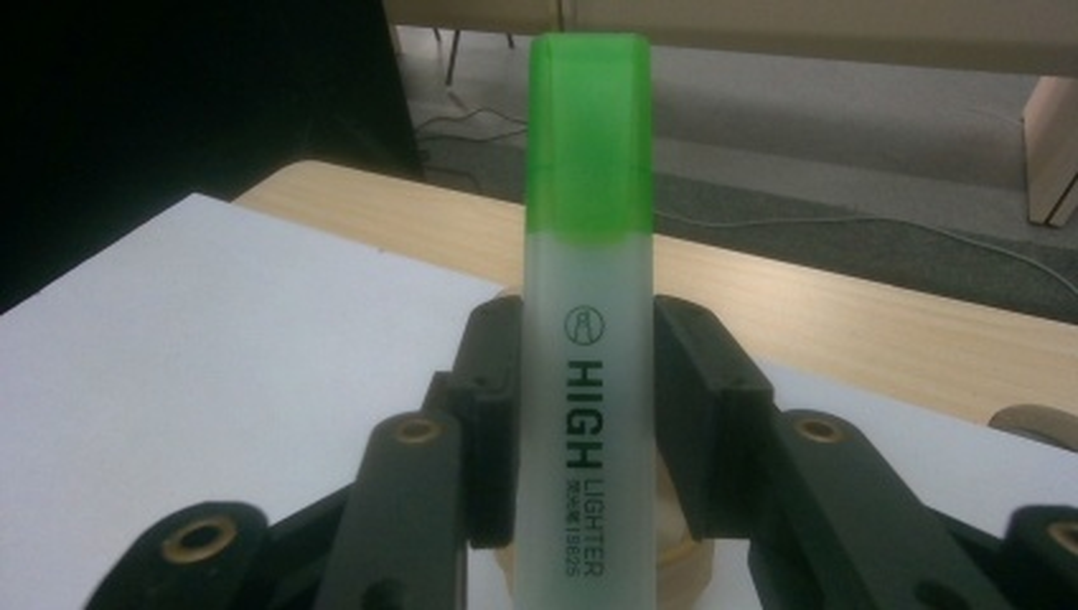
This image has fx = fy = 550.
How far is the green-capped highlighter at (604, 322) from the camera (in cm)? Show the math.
Actual size ≈ 2.1 cm
Opposite edges: (525, 322), (649, 322)
Size in pixels = 649 - 525 = 124 px
Distance from the camera = focal length × actual size / size in pixels = 550 × 2.1 / 124 = 9.3 cm
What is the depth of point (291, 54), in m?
1.087
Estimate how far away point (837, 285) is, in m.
0.317
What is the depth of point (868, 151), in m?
1.571
